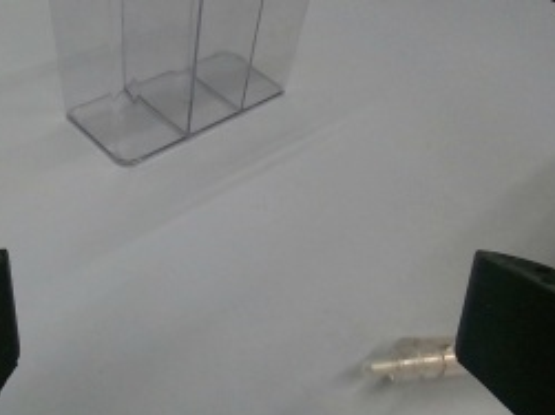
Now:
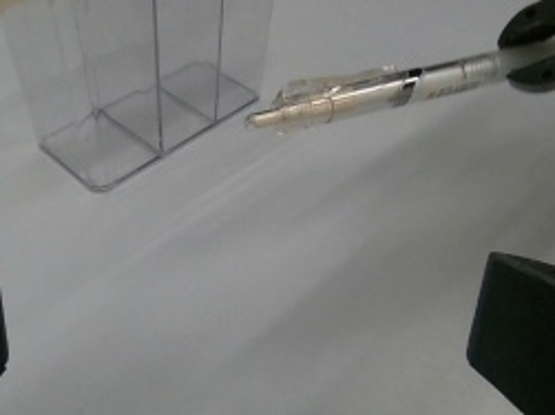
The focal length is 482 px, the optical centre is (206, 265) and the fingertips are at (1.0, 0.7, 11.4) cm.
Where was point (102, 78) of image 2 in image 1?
[137, 56]
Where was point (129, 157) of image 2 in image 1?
[156, 135]
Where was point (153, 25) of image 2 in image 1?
[198, 6]
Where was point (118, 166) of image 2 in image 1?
[145, 143]
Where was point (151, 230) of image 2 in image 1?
[174, 207]
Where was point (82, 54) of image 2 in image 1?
[122, 29]
